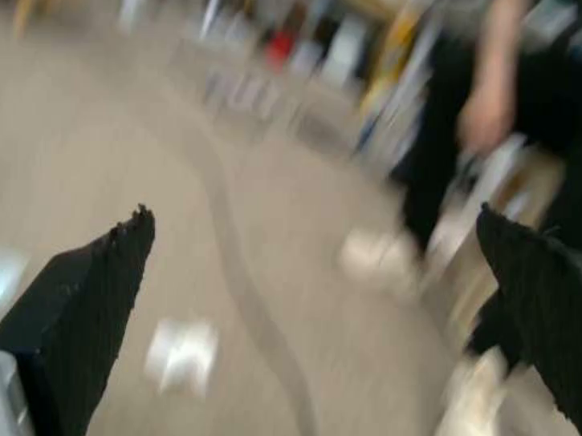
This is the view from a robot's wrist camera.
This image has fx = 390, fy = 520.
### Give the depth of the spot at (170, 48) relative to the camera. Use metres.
Around 1.512 metres

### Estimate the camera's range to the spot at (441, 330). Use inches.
Around 38.5 inches

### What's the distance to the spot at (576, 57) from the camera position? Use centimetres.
Around 88.6 centimetres

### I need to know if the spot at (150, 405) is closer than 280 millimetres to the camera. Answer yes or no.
No

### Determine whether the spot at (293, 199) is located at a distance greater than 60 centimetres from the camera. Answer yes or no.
Yes

